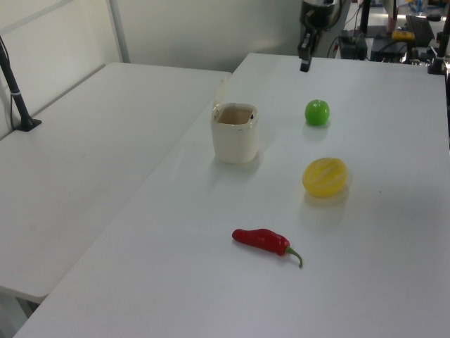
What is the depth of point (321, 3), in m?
0.956
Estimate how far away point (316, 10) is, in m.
0.976
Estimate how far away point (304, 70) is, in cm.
110.4
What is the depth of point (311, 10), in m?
0.983
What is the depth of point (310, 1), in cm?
96.3
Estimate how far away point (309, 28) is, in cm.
100.6
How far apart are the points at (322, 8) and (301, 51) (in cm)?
10.6
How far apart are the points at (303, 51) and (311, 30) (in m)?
0.051
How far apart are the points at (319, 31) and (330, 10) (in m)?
0.071
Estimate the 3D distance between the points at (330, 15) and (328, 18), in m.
0.009
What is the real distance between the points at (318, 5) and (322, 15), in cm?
2.4
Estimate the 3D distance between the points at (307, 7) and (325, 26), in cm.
6.1
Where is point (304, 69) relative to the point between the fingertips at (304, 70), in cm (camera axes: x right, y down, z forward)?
-0.5, 0.2, -1.6
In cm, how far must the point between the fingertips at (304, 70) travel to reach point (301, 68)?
1.8
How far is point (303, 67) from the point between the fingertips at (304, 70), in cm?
1.8
